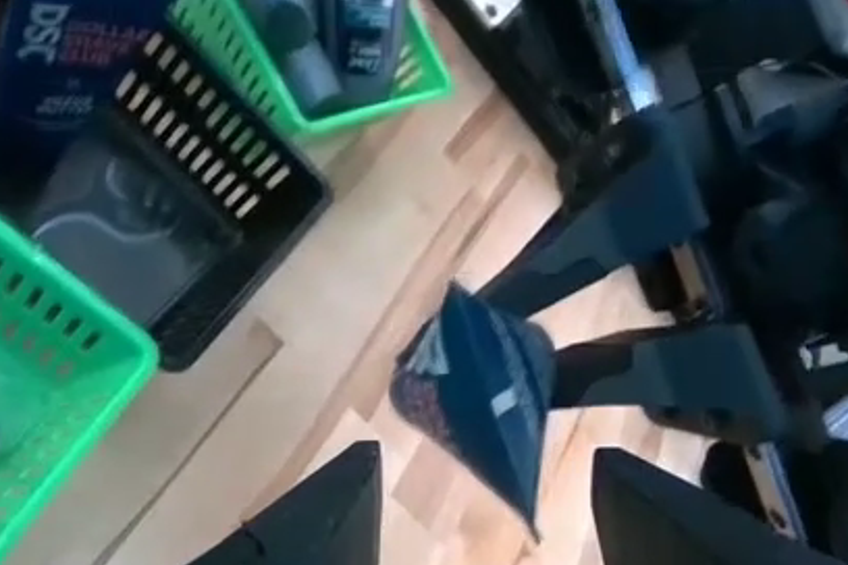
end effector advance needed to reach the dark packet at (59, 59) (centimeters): 12.9
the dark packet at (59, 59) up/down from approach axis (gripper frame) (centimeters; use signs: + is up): 7.1
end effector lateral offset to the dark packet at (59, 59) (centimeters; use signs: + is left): 12.5
